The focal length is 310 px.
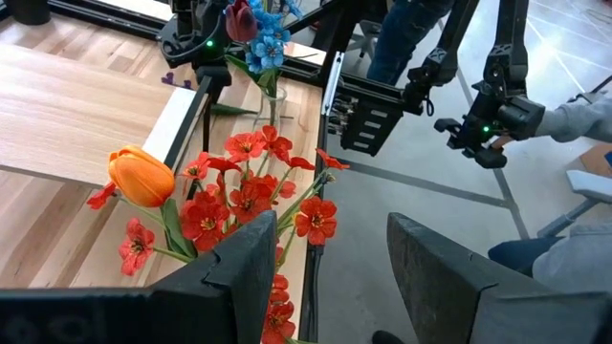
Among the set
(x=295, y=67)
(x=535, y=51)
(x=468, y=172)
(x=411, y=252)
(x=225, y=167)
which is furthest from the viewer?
(x=535, y=51)

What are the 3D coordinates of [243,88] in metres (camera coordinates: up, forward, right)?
(0.206, 0.742, -0.155)

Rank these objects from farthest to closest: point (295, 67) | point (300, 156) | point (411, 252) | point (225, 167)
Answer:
point (295, 67) > point (300, 156) > point (225, 167) > point (411, 252)

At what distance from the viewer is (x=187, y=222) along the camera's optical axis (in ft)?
0.73

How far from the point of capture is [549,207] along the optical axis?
2.06 metres

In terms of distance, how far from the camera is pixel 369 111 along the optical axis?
2.756ft

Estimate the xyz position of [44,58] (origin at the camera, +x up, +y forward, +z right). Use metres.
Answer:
(0.164, 0.434, -0.374)

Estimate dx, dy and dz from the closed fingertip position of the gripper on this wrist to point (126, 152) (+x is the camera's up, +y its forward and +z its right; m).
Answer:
(0.033, 0.086, -0.126)

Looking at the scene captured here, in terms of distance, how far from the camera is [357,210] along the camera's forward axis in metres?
1.64

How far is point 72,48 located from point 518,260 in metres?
1.45

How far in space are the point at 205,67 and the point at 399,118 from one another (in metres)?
0.52

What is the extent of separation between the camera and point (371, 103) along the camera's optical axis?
2.702ft

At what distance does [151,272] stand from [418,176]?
1736mm

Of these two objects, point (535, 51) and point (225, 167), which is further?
point (535, 51)

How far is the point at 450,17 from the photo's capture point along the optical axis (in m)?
0.71

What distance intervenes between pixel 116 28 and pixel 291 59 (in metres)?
0.43

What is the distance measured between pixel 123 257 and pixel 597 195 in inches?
54.03

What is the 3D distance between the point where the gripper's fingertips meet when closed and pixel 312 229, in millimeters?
111

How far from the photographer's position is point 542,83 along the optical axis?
116.45 inches

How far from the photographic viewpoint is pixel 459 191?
1.93m

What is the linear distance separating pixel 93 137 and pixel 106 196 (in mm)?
182

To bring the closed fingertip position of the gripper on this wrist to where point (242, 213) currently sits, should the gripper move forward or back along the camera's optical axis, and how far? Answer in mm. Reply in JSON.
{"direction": "forward", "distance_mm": 135}

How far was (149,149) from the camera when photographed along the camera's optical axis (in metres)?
0.39

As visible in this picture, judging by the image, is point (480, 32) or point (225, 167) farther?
point (480, 32)

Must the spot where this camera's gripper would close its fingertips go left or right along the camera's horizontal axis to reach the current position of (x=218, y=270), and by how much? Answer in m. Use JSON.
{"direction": "left", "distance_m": 0.029}

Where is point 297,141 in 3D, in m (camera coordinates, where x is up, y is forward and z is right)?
(0.071, 0.677, -0.023)

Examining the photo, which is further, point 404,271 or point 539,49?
point 539,49
